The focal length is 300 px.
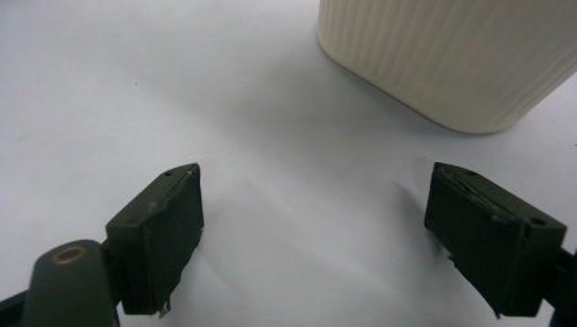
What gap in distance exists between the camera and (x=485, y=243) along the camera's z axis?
0.066 metres

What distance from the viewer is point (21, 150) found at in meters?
0.118

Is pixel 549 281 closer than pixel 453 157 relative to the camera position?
Yes

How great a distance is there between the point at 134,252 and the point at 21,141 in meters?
0.103

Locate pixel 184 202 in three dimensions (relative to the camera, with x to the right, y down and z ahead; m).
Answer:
(-0.027, 0.010, 0.077)

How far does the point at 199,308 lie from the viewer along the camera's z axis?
0.302 feet

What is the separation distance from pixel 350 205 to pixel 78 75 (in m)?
0.135

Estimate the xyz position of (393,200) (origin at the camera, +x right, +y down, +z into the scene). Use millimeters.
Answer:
(38, 14, 107)

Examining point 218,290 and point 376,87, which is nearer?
point 218,290

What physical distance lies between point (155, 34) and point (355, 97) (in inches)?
4.07

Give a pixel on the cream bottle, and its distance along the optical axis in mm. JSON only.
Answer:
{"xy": [462, 61], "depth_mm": 94}

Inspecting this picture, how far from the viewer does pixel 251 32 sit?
14.6cm

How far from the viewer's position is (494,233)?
64mm

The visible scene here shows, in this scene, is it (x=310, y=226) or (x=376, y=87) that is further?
(x=376, y=87)

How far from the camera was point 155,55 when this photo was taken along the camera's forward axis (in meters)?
0.141

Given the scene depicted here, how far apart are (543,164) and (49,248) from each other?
18.2 centimetres

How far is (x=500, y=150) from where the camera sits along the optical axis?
0.377 ft

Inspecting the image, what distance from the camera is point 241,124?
12.2 centimetres
